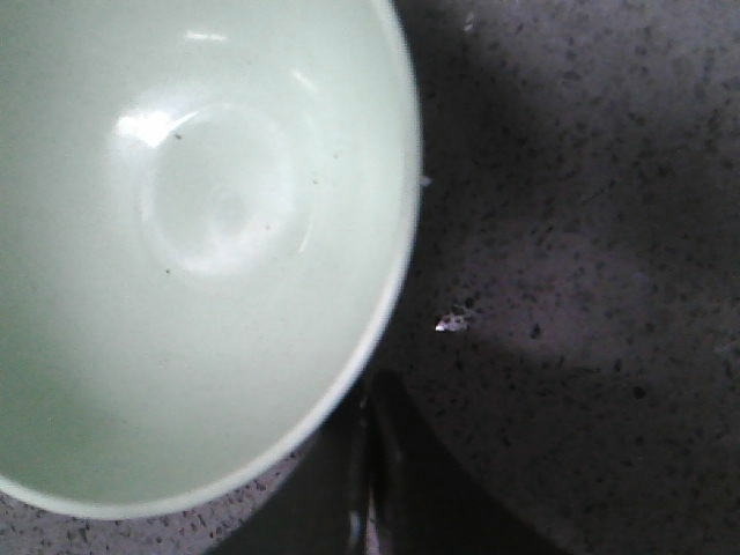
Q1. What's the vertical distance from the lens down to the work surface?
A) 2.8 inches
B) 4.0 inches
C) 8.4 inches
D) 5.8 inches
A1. D

